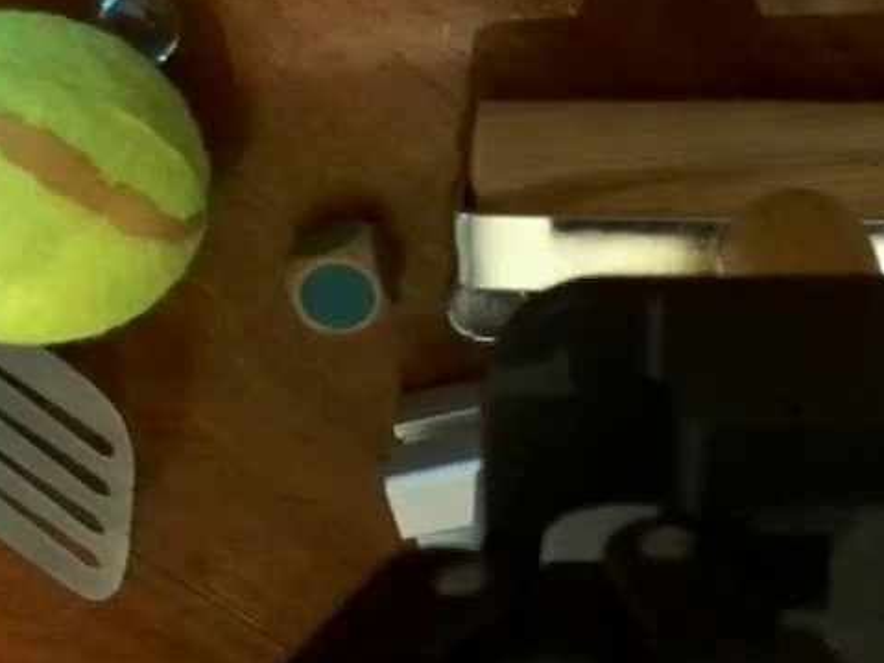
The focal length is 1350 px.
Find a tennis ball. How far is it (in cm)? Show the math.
Pixel: (24, 181)
Edges: (25, 12), (25, 346)
Apparent size = 346 - 12 = 334 px
Physical size ≈ 6.1 cm
Distance = focal length × physical size / apparent size = 1350 × 6.1 / 334 = 24.7 cm
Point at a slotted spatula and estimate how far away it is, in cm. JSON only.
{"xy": [21, 457], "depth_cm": 29.9}
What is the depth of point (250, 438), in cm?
32.9
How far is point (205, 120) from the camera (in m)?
0.292
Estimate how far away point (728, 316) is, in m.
0.153
